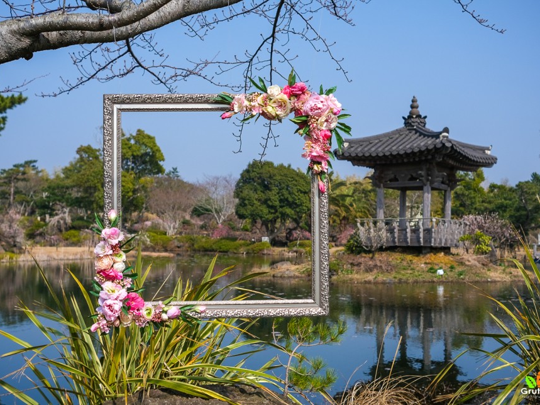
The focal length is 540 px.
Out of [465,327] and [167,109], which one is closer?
[167,109]

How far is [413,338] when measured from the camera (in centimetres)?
582

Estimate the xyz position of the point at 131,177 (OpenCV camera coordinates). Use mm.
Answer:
(-5487, -985, 21446)

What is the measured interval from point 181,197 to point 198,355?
59.0ft

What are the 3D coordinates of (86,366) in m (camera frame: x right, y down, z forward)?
(-0.80, 0.72, 2.36)

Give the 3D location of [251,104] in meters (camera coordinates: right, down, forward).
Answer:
(-0.09, -0.45, 2.47)

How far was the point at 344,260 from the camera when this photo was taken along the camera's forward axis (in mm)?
12285

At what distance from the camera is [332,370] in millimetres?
2976

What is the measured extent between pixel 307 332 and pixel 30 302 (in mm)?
6482

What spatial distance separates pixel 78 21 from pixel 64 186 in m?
24.3

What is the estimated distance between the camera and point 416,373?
14.7 feet

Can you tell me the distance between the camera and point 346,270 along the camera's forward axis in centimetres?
1162

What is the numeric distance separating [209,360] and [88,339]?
2.02ft

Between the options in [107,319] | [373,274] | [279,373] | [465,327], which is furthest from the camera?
[373,274]

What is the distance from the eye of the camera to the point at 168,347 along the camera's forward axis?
8.26 feet

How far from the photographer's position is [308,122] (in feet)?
8.04

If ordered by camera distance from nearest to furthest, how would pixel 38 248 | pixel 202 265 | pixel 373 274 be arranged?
pixel 202 265
pixel 373 274
pixel 38 248

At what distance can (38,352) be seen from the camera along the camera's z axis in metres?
2.44

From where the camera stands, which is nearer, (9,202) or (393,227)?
(393,227)

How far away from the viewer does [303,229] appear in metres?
23.2

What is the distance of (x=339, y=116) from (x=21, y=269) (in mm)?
12914

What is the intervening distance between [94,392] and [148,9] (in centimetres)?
170

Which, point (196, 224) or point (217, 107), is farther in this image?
point (196, 224)
